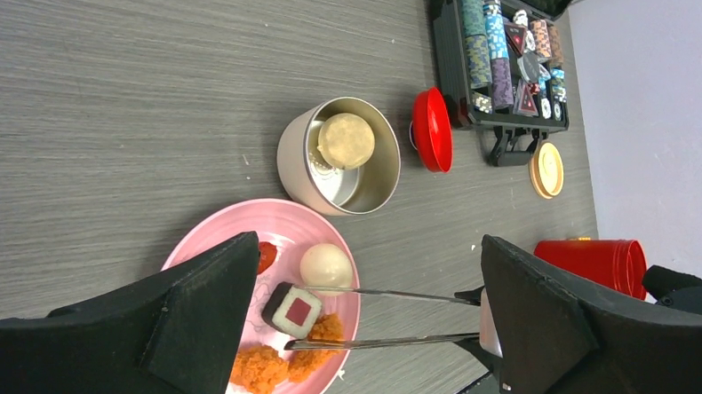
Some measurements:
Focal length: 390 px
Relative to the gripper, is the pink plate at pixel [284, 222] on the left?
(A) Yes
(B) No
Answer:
A
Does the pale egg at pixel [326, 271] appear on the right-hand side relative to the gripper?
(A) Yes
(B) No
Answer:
B
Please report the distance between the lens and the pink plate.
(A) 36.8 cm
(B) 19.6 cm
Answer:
A
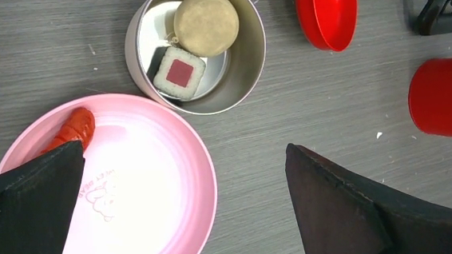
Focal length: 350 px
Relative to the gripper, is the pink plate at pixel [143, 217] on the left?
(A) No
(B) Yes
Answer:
B
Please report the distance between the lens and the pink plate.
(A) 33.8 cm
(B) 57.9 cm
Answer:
A
